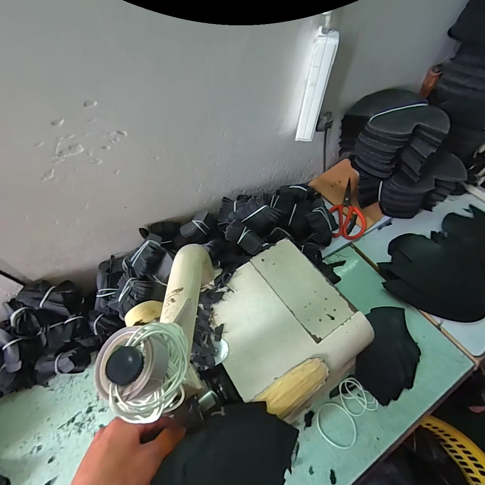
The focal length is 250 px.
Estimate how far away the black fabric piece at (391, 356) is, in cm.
47.7
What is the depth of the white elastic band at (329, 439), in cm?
42.6
